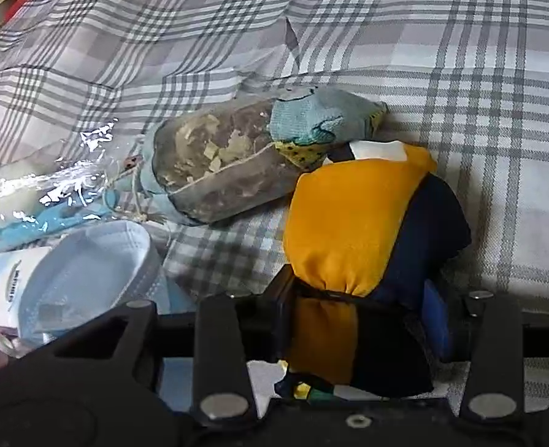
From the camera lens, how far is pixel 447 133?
0.619ft

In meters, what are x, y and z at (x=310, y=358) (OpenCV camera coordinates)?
(0.008, 0.035, 0.115)

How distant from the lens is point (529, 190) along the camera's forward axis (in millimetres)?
161

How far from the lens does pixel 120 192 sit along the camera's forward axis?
27.5 cm

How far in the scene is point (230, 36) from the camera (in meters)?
0.31

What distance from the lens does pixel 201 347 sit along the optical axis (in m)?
0.08

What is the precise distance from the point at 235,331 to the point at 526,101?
0.559 feet

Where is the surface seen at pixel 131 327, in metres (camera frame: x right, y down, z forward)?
(-0.028, 0.021, 0.085)

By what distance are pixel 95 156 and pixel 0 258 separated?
3.98 inches

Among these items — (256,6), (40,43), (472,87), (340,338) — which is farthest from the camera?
(40,43)

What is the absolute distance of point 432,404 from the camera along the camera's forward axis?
0.06 meters

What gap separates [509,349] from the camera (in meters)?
0.07

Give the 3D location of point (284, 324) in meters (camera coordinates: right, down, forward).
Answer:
(0.002, 0.023, 0.105)

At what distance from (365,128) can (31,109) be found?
323 mm

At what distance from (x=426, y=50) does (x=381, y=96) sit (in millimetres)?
41

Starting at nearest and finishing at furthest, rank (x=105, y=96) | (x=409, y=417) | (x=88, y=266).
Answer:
(x=409, y=417) → (x=88, y=266) → (x=105, y=96)

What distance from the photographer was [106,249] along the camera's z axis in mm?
173

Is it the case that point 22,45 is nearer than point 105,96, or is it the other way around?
point 105,96

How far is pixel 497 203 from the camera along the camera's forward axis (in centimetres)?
16.4

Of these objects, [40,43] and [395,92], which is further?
[40,43]

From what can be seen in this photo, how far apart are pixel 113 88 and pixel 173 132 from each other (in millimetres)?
190

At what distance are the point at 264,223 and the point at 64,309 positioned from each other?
97 millimetres
